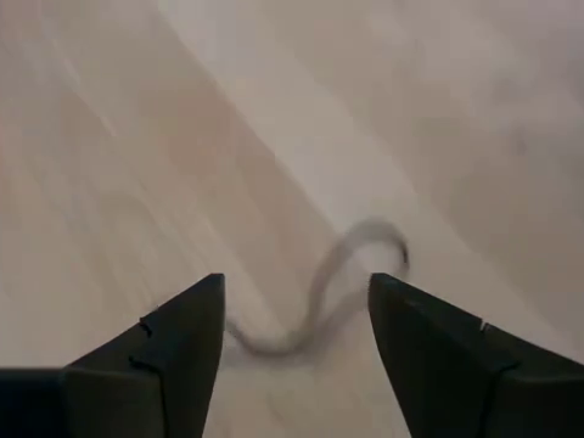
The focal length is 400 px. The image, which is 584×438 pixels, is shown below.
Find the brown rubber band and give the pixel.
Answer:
(335,286)

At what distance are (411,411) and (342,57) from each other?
7.67 inches

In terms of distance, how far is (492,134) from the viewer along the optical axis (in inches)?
8.00

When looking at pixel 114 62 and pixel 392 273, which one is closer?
pixel 392 273

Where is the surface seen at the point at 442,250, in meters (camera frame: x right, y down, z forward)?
(0.068, 0.014, 0.186)

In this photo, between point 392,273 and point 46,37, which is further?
point 46,37

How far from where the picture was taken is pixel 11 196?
0.717 ft

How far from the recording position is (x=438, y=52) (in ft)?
0.731

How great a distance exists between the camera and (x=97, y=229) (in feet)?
0.676

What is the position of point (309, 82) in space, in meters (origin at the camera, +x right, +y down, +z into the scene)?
(0.009, -0.077, 0.225)

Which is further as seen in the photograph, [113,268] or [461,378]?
[113,268]

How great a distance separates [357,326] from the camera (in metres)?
0.178

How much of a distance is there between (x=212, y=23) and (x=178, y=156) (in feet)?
0.313

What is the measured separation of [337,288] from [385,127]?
0.290 ft

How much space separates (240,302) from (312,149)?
0.287 ft

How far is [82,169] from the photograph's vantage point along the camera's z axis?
0.220 m

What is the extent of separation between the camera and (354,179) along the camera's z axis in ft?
0.662

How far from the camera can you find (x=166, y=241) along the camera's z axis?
0.656 ft
